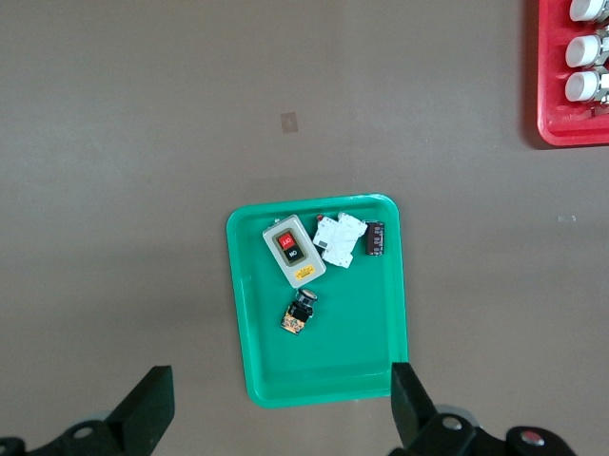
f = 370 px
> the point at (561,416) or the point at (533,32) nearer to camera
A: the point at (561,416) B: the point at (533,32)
B
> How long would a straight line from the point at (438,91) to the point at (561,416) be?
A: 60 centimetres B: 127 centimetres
A
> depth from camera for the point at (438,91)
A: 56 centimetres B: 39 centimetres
A
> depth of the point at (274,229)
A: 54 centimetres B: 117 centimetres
A
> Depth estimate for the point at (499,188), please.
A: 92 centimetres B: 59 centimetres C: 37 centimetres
B
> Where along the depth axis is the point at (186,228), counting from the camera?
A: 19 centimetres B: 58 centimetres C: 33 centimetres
B
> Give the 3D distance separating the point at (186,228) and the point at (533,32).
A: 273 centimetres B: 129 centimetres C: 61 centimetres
C
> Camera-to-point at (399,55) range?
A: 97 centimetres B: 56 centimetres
B
